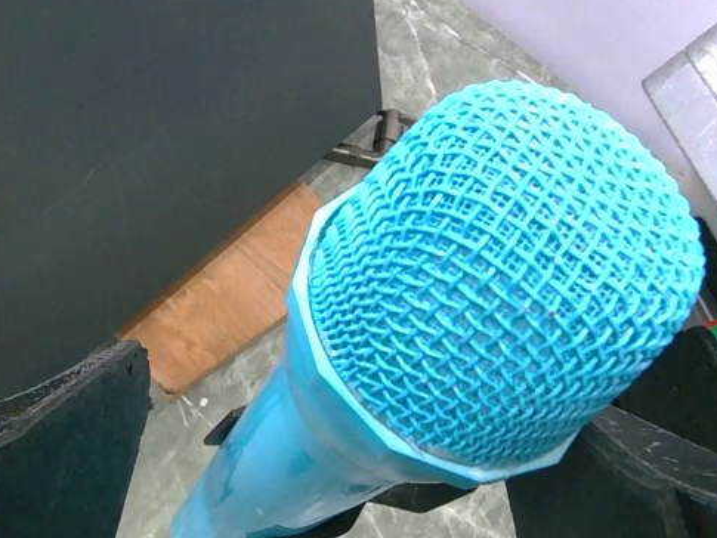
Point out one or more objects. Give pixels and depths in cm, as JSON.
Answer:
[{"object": "blue mic", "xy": [491, 280], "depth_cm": 7.0}]

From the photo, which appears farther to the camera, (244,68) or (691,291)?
(244,68)

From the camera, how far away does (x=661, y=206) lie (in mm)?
72

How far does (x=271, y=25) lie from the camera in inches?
19.21

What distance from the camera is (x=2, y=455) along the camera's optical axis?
0.271 ft

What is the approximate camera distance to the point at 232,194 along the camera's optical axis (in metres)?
0.527

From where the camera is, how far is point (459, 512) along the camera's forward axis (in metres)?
0.503

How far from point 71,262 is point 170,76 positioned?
0.142 meters

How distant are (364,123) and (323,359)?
0.610 metres

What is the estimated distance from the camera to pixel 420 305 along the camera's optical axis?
0.074 metres

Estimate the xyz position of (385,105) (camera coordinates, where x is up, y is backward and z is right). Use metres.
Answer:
(0.178, -0.704, 0.029)

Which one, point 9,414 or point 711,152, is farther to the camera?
point 711,152

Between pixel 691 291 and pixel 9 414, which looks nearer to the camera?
pixel 691 291

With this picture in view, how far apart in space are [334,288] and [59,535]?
63 mm

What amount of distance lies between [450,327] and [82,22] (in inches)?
14.50

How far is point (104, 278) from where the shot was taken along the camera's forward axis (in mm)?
450

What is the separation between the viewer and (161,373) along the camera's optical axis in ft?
1.596

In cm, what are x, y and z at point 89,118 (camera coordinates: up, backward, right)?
(9.3, -39.2, -16.7)
